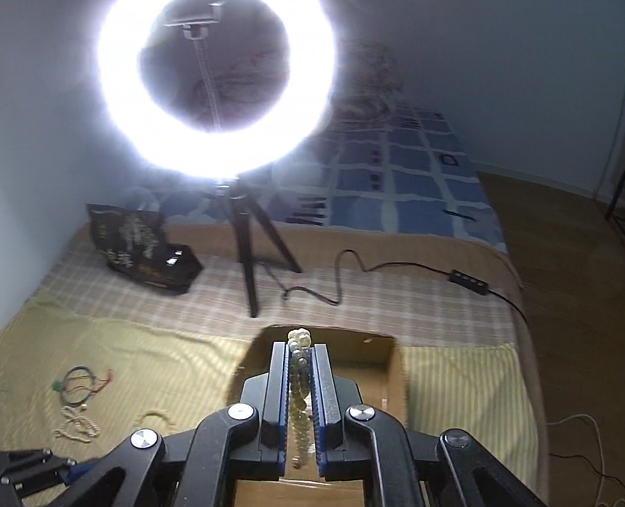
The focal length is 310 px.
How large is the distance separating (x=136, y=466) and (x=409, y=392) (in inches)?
14.08

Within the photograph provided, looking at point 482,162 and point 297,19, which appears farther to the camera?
point 482,162

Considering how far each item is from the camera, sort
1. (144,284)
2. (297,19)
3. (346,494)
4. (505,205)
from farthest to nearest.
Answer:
(505,205) → (144,284) → (346,494) → (297,19)

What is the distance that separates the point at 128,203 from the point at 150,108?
601 mm

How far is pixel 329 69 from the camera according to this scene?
25.9 centimetres

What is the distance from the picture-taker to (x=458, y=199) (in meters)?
0.704

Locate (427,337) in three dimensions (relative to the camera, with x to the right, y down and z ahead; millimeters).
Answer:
(161, 115, 403)

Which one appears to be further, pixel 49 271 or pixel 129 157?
pixel 129 157

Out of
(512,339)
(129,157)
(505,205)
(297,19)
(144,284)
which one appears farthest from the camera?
(505,205)

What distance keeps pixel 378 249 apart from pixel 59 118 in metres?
0.799

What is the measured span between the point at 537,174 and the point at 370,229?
1515 millimetres

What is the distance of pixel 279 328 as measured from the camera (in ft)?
1.165

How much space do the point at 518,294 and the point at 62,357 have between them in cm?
79.8

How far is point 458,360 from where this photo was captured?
14.31 inches

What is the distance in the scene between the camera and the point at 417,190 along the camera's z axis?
2.422 feet

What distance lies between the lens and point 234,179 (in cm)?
38.5

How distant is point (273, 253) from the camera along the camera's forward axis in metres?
0.554

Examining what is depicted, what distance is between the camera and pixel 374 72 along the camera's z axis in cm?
86.7

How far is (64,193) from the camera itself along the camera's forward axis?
0.584 m

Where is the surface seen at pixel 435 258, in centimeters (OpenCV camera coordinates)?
(21.9, 0.8, 52.4)

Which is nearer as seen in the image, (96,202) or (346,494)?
(346,494)

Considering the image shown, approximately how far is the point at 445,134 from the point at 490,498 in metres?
1.234

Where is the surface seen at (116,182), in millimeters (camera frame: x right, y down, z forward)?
(-570, -218, 768)
